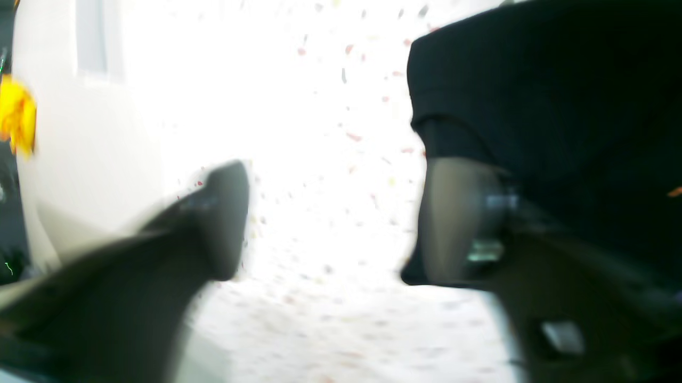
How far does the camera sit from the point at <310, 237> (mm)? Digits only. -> 309
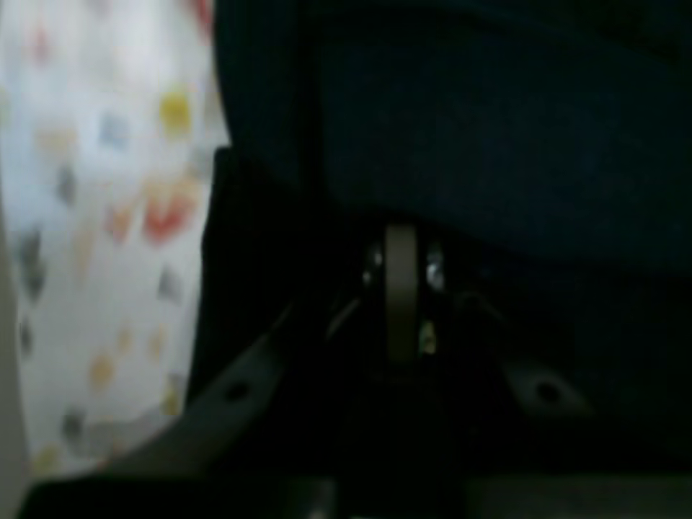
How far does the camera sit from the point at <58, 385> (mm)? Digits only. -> 144
